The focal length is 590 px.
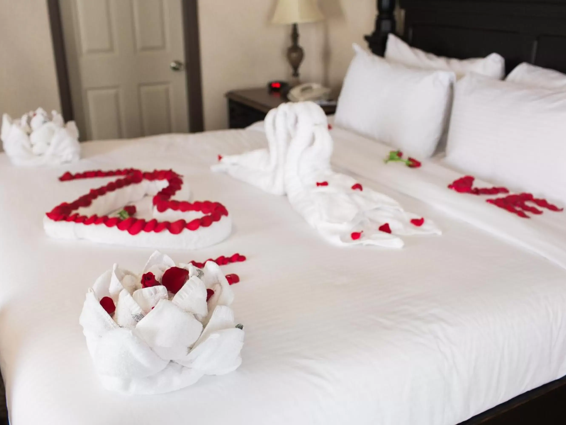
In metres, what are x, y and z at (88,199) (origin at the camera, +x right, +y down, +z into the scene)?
(-0.62, -0.04, 1.90)

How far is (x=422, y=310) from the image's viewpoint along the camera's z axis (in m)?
1.31

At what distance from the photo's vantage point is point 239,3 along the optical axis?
3.68 metres

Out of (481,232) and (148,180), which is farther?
(148,180)

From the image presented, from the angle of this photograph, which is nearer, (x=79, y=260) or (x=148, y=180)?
(x=79, y=260)

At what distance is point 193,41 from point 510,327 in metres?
2.87

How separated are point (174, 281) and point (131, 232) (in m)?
0.51

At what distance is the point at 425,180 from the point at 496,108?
364mm

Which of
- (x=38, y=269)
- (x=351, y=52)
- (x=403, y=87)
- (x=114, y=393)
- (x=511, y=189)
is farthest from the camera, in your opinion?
(x=351, y=52)

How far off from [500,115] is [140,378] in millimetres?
1528

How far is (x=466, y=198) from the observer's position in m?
1.83

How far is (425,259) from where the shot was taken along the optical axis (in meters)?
1.55

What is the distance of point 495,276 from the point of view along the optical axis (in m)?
1.45

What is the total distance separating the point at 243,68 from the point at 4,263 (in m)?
2.55

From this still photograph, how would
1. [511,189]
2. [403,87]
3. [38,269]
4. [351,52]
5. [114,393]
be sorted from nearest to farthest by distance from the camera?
[114,393]
[38,269]
[511,189]
[403,87]
[351,52]

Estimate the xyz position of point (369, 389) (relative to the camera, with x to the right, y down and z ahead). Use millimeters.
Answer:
(167, 340, 1145)

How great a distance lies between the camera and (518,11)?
2.42 meters

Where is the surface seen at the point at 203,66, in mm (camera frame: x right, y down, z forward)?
(-501, -914, 3737)

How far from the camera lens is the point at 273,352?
117 centimetres

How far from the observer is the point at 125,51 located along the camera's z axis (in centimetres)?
362

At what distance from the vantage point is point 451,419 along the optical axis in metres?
1.28

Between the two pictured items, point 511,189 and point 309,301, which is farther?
point 511,189

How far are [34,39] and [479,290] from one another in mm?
2856
